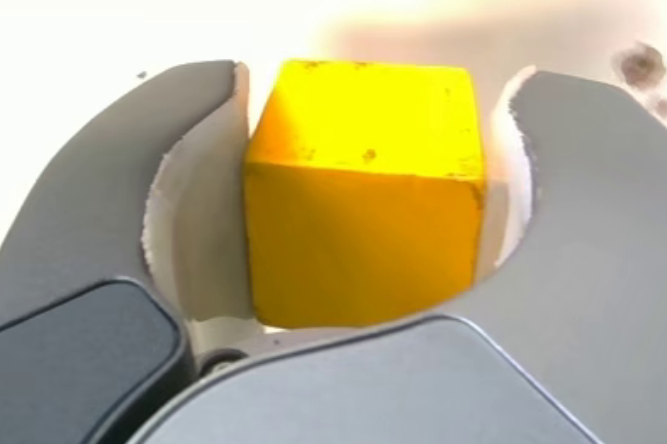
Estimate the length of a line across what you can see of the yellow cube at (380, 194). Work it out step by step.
Actual span ≈ 3.8 cm
Edges: (245, 194), (482, 194)
Span in pixels = 482 − 245 = 237 px
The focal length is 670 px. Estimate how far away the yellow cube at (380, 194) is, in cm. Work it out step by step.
Depth = focal length × actual span ÷ span in pixels = 670 × 3.8 ÷ 237 = 10.7 cm
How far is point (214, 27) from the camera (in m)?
0.200
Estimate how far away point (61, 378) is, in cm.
6.5
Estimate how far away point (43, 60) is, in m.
0.219
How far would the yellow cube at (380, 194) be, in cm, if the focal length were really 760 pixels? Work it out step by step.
Depth = focal length × actual span ÷ span in pixels = 760 × 3.8 ÷ 237 = 12.2 cm
